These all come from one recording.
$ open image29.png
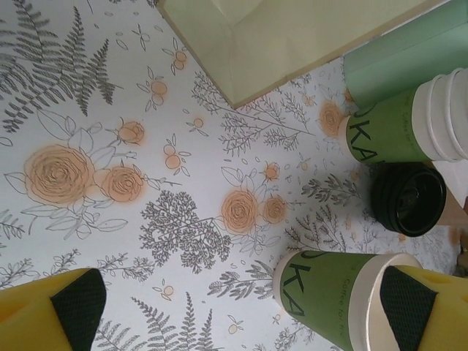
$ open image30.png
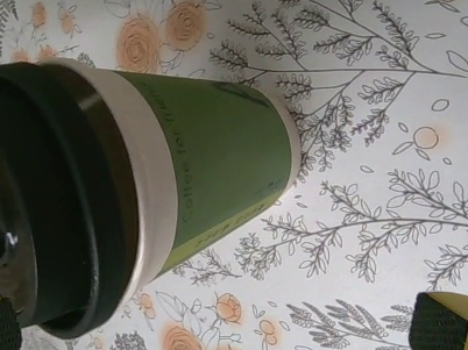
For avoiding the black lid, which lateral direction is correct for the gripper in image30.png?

Right.

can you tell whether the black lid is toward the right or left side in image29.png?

Right.

